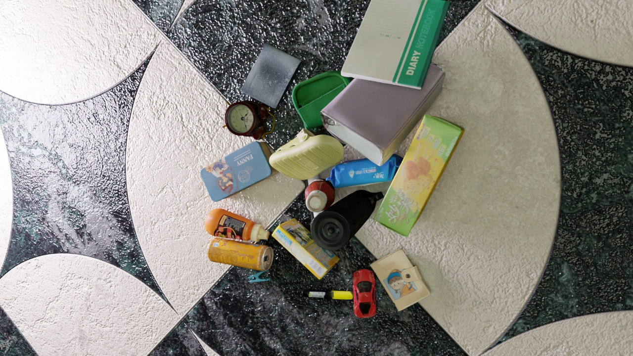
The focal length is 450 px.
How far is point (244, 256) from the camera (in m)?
1.022
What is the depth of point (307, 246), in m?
0.959
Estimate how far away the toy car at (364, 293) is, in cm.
96.7
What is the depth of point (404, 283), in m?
0.936
